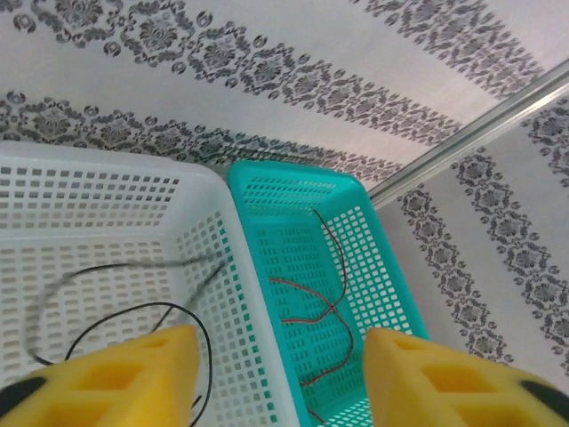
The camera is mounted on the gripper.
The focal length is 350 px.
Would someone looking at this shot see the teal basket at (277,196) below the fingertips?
No.
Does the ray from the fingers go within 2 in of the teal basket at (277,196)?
No.
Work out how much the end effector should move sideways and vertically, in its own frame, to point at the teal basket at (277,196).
Left 0.5 cm and down 12.5 cm.
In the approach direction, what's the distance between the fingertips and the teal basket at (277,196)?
40.0 cm.
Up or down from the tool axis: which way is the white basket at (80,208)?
Down.
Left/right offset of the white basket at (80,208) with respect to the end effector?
Left 19.9 cm.
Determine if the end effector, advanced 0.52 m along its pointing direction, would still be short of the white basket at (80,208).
No.
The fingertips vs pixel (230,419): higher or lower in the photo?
Higher.
